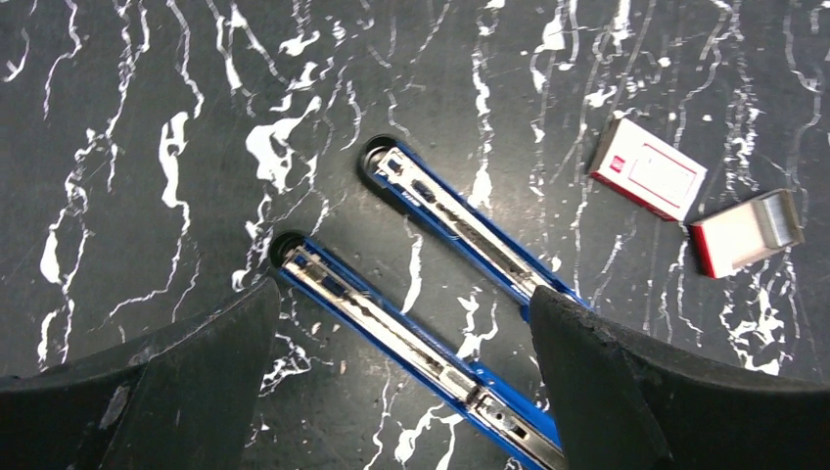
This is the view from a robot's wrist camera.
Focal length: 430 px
### How far past the fingertips, in the pointing direction, is the red-and-white box located at [638, 165]?
1) 3.0 cm
2) 12.4 cm
3) 6.1 cm
4) 1.5 cm
2

### distance left right from fingers to the red-and-white box located at [638, 165]?
1) left 14.9 cm
2) right 14.9 cm
2

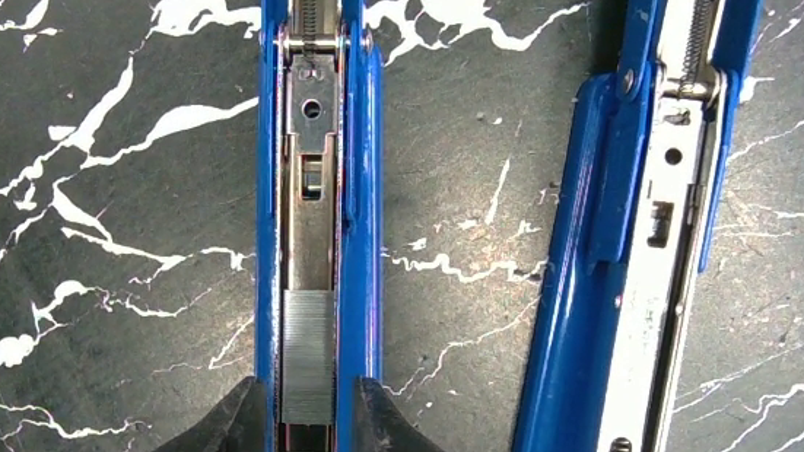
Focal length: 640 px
### How far past the fingertips, in the pointing direction, is the blue stapler located at [657, 108]?
1) 2.5 cm
2) 7.3 cm
3) 4.3 cm
4) 12.4 cm
3

### distance left right from fingers to the blue stapler located at [657, 108]?
1) left 8.0 cm
2) right 8.0 cm
2

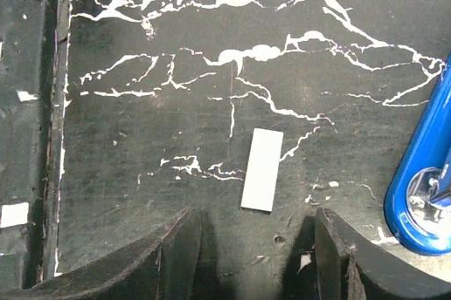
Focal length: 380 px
### distance left right from fingers to the blue stapler located at [445, 184]?
1) left 7.0 cm
2) right 7.0 cm
2

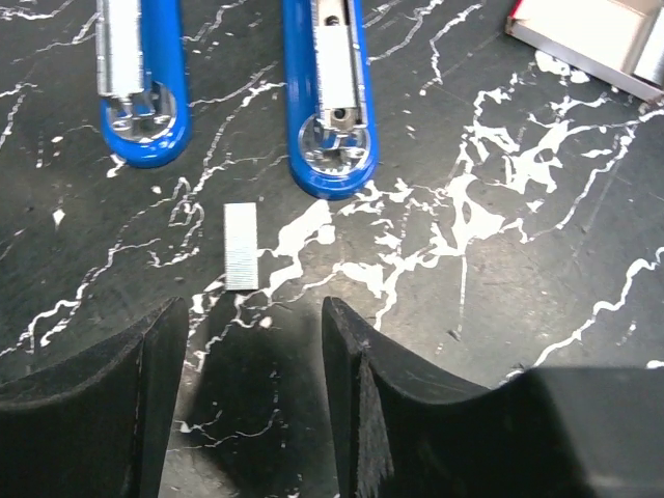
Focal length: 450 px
### distance left right from fingers to the blue stapler located at [141, 80]?
1) left 4.1 cm
2) right 4.1 cm
1

